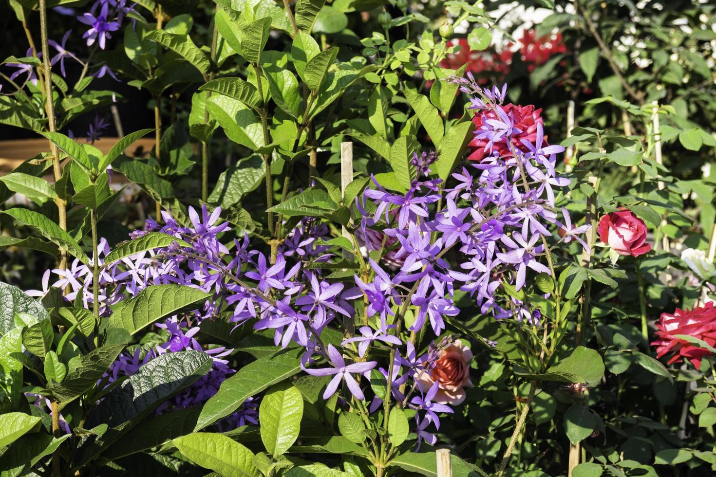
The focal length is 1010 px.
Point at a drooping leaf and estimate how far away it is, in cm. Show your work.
Position in the image: (248, 385)
Endpoints: (194, 429), (301, 350)
Span in the image = sqrt((301 - 194)**2 + (429 - 350)**2) = 133 px
True span ~ 9.8 cm
Depth = focal length * true span / span in the image = 1010 * 9.8 / 133 = 74.4 cm
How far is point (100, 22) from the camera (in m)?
0.987
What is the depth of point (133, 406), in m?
0.769
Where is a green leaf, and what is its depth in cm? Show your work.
Position in the image: (151, 387)
Endpoints: (98, 420), (205, 354)
Span in the image = sqrt((205 - 98)**2 + (420 - 354)**2) = 126 px
True span ~ 9.6 cm
Depth = focal length * true span / span in the image = 1010 * 9.6 / 126 = 77.0 cm
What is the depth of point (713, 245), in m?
1.135
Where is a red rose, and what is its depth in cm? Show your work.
Position in the image: (520, 121)
Endpoints: (470, 146), (540, 116)
Span in the image = sqrt((540 - 470)**2 + (146 - 116)**2) = 76 px
True span ~ 6.4 cm
Depth = focal length * true span / span in the image = 1010 * 6.4 / 76 = 85.1 cm
